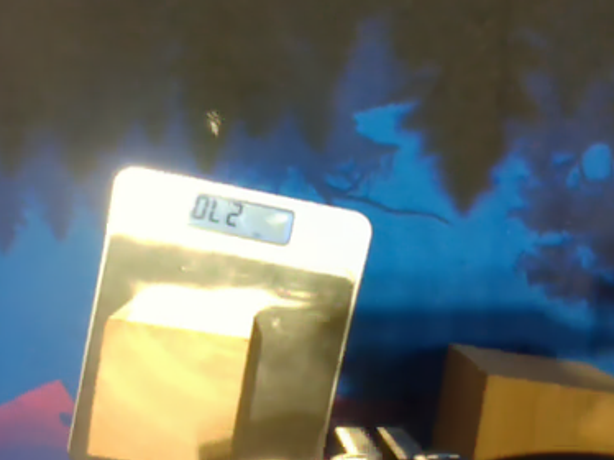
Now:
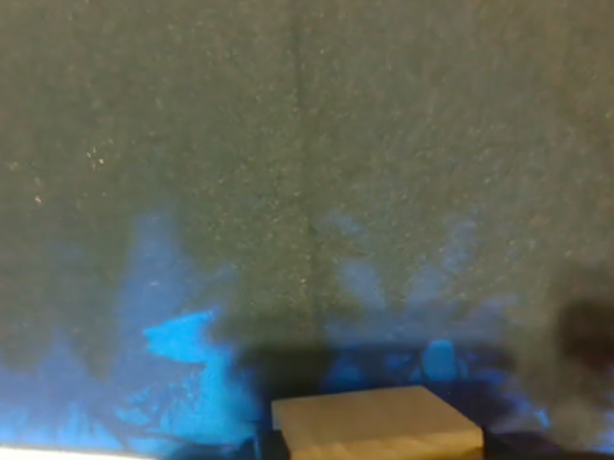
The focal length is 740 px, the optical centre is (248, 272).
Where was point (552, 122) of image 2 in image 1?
out of view
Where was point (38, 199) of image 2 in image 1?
[282, 1]
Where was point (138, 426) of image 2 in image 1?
[341, 189]
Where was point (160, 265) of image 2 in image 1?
[372, 62]
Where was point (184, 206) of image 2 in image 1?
[397, 14]
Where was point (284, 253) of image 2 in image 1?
[475, 60]
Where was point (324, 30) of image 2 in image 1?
out of view
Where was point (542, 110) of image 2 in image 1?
out of view
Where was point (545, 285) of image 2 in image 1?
out of view
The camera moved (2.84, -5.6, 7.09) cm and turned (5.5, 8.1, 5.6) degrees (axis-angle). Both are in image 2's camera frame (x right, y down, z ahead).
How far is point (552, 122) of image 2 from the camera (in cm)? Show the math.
Same point in image 1: out of view, so can't triangulate
Estimated depth ≈ 25.7 cm
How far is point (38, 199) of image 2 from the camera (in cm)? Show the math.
Same point in image 1: (282, 1)
Lens distortion: small
Corrected for the turn = (282, 1) rotated by (-5.5, -8.1, -5.6) degrees = (155, 81)
Parallax in y = 81 - 199 = -118 px
Pixels from centre = 81 - 272 = -191 px
Depth = (focal length · move down - pixels from centre · move ahead) / parallax = (740 · (-5.6) - (-191) · 7.09) / (-118) = (-4144 - (-1354.19)) / (-118) = -2789.81 / (-118) = 23.6 cm
